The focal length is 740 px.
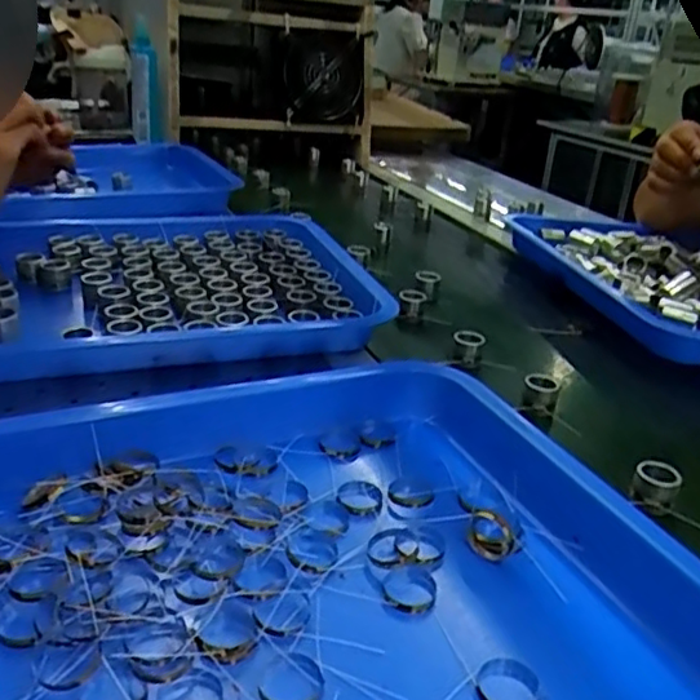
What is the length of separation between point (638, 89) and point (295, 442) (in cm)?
255.8

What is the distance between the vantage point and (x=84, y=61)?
1.283 metres

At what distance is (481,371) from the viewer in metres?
0.594

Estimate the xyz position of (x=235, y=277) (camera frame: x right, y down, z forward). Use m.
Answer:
(-0.099, -0.063, 0.641)

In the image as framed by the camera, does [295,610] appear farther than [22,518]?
No

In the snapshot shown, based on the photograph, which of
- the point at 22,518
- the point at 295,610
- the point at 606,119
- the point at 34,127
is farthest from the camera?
the point at 606,119

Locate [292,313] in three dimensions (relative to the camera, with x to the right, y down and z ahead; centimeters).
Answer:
(-4.5, -2.9, 57.9)

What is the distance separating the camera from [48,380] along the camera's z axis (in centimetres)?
50.5

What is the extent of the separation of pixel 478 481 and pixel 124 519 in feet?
0.633

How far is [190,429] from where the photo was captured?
429 millimetres

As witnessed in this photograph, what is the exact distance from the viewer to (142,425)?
0.420 metres

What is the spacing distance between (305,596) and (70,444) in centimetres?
15.5

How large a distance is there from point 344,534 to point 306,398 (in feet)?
0.338

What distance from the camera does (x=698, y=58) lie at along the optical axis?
235.3 centimetres

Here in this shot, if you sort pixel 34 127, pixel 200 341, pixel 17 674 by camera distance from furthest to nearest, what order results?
pixel 34 127
pixel 200 341
pixel 17 674

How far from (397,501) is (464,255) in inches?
23.23

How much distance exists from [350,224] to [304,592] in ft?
2.473

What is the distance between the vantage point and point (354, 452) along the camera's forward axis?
0.447 meters

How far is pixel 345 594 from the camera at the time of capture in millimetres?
341

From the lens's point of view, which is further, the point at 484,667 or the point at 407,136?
the point at 407,136

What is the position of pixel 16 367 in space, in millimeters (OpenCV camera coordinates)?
(-217, 11, 481)

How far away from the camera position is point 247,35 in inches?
68.42

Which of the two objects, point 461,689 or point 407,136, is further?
point 407,136
